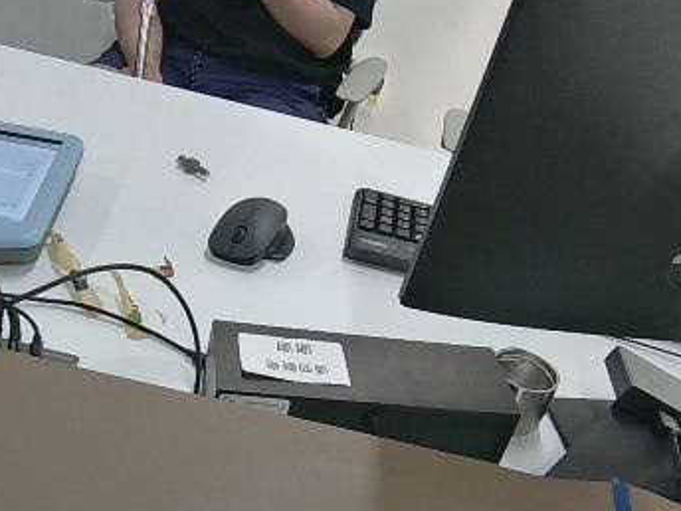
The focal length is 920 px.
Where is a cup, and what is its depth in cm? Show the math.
Pixel: (531, 377)
Endpoints: (524, 352), (540, 420)
Span in the image = sqrt((540 - 524)^2 + (420 - 352)^2) = 70 px
Actual span ≈ 5.9 cm
Depth = focal length * actual span / span in the image = 920 * 5.9 / 70 = 77.5 cm
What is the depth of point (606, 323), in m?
0.652
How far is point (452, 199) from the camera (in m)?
0.570
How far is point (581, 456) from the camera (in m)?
0.691
